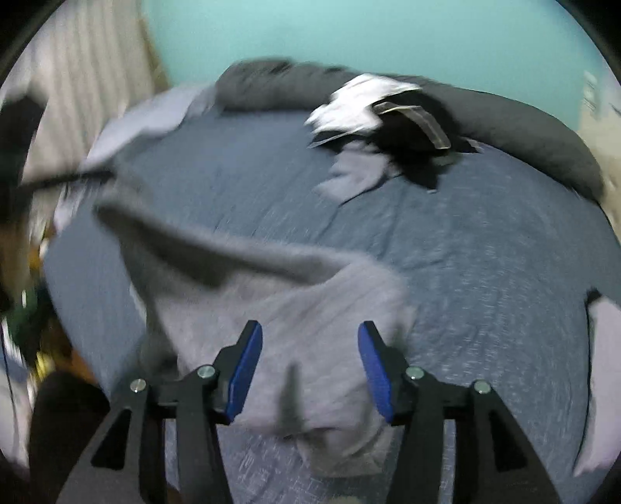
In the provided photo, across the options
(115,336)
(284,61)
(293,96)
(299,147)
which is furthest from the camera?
(284,61)

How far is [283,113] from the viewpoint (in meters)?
0.851

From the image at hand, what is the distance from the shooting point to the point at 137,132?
0.795 meters

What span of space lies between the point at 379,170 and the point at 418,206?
0.392 feet

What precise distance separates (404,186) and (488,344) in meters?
0.374

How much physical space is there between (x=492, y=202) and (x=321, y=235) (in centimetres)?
43.8

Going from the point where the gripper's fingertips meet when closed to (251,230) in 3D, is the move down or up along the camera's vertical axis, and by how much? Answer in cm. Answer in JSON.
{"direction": "up", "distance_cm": 10.1}

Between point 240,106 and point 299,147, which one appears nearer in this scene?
point 299,147

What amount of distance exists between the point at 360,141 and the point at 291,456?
0.628 meters

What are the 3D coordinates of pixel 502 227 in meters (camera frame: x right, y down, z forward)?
(0.420, -0.082, 0.389)

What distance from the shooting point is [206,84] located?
1064mm

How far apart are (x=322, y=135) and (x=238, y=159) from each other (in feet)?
0.835

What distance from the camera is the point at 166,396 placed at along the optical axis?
6.1 centimetres

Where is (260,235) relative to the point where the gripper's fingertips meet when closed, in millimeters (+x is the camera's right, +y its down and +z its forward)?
(-91, -90, 293)

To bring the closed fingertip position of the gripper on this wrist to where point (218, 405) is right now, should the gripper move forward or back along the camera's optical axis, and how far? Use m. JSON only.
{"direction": "back", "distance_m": 0.068}

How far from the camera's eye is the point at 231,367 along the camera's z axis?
77 mm

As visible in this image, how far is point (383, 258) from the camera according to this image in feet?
1.207

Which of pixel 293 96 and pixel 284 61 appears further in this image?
pixel 284 61

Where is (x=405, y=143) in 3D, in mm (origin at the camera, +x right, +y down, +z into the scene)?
(212, -274, 453)

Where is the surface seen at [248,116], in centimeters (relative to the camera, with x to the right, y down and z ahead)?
(-28.2, -68.1, 90.6)

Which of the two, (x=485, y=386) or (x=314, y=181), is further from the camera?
(x=314, y=181)

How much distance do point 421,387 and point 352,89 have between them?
77.3 cm

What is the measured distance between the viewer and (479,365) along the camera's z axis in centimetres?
24.3

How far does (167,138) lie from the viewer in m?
0.898

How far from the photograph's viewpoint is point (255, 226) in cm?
43.7

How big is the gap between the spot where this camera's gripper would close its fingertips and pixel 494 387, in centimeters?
29.3

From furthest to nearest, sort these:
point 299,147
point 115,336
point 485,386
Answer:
point 299,147, point 115,336, point 485,386
